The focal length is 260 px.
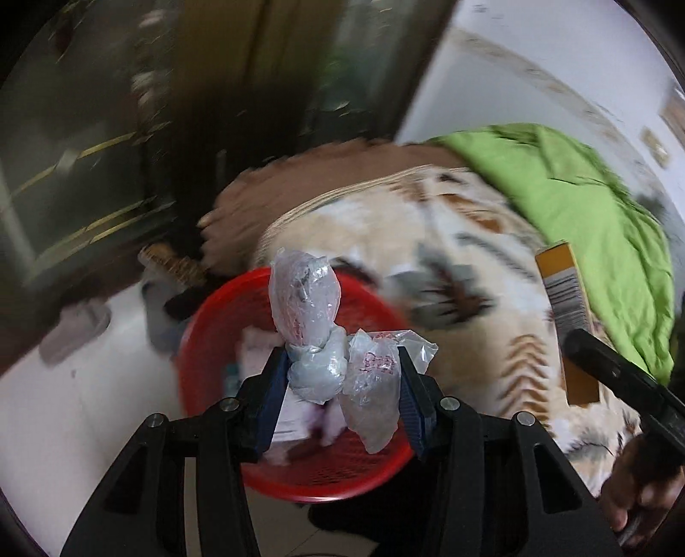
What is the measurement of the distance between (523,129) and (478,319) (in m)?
0.848

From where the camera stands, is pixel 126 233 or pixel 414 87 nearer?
pixel 126 233

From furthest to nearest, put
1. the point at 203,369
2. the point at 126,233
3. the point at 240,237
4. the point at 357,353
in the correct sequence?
the point at 126,233, the point at 240,237, the point at 203,369, the point at 357,353

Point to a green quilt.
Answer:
[600, 206]

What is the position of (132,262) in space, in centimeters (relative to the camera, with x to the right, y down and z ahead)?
(-58.4, -6.4, 56.6)

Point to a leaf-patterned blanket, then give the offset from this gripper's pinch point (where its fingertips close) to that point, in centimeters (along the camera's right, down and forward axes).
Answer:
(450, 265), offset (14.4, -6.1, 19.6)

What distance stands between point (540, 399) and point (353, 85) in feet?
3.184

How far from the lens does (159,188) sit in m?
0.513

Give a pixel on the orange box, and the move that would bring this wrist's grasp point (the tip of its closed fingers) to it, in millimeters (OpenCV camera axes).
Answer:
(564, 309), offset (124, -22, -24)

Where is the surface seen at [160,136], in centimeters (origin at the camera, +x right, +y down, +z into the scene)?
(-40.6, -33.5, 41.6)

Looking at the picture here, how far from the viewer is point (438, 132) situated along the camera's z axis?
1.030m

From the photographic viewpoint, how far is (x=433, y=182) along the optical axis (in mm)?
495

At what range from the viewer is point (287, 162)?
39.9 cm

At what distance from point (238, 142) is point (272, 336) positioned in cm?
57.9

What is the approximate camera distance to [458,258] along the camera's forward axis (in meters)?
0.345

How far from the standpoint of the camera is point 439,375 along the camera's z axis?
0.812ft

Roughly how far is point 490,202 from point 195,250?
2.547 feet

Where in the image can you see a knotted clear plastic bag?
[305,309]

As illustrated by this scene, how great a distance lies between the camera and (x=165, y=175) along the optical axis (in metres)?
0.501

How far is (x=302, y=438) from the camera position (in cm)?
20.4

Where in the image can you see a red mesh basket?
(214, 338)

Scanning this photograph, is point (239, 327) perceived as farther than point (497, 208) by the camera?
No
